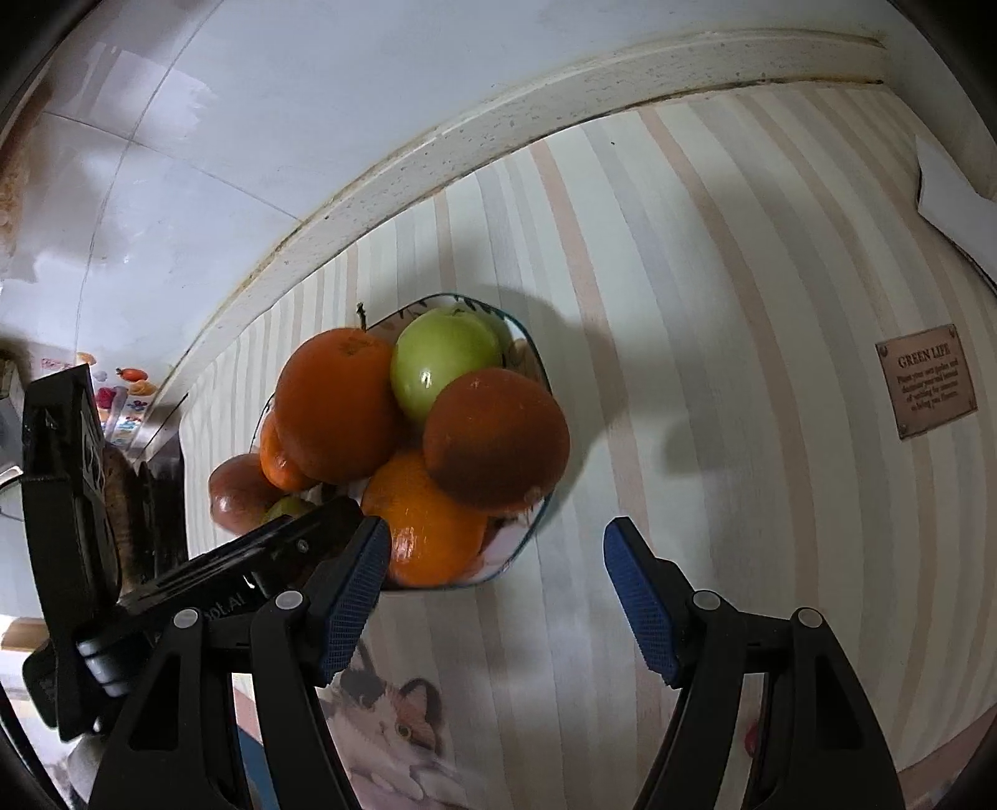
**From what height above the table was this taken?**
The camera is 181 millimeters above the table.

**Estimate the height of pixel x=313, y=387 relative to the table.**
Pixel x=313, y=387 is 77 millimeters above the table.

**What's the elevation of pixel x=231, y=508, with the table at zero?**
Relative to the table, the height of pixel x=231, y=508 is 67 millimeters.

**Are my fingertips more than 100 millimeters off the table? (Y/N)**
N

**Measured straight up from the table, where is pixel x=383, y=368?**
Measured up from the table, pixel x=383, y=368 is at 51 millimeters.

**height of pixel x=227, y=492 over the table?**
Pixel x=227, y=492 is 70 millimeters above the table.

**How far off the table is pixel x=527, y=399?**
Measured up from the table, pixel x=527, y=399 is at 68 millimeters.

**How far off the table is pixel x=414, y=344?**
Relative to the table, the height of pixel x=414, y=344 is 59 millimeters.

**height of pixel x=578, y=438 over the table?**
Relative to the table, the height of pixel x=578, y=438 is 0 millimeters.

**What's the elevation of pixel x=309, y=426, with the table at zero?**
Pixel x=309, y=426 is 75 millimeters above the table.

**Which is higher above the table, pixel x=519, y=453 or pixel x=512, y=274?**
Of pixel x=519, y=453 and pixel x=512, y=274, pixel x=519, y=453 is higher.

